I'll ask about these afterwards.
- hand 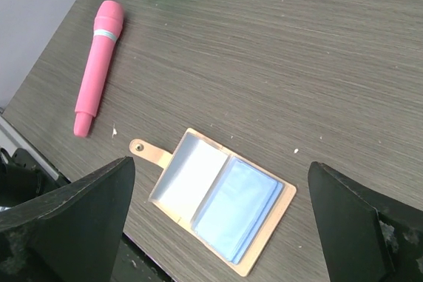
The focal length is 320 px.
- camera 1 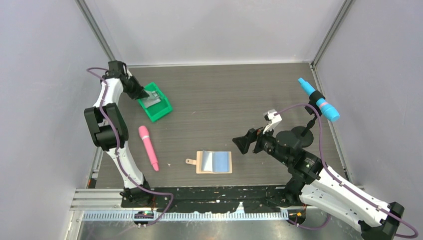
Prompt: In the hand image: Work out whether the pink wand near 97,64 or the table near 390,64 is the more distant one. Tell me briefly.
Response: the pink wand

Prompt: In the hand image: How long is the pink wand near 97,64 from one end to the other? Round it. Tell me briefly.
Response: 23 cm.

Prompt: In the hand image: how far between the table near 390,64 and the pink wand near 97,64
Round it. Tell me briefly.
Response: Estimated: 42 cm.

